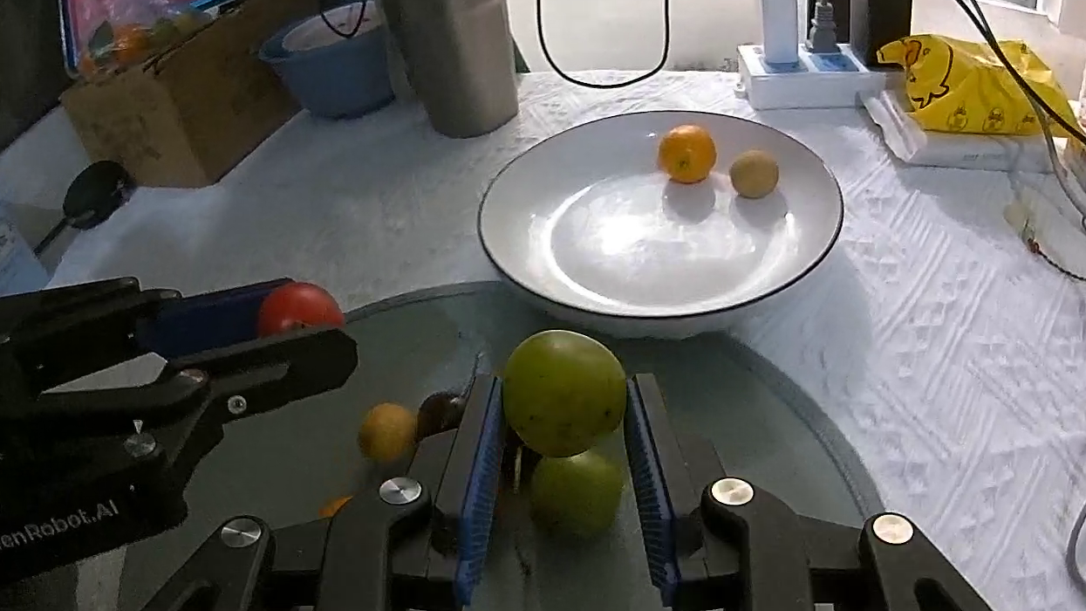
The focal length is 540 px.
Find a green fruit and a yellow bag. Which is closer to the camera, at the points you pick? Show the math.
Green fruit: pixel (562, 385), depth ≈ 11.0 cm
Yellow bag: pixel (959, 85), depth ≈ 24.7 cm
Comparison: 11.0 < 24.7
Answer: green fruit
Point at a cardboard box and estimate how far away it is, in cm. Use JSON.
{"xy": [179, 117], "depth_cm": 36.2}
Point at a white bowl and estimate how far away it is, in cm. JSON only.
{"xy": [615, 247], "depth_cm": 26.5}
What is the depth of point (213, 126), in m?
0.401
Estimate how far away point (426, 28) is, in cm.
34.2
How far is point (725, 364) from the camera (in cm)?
20.6
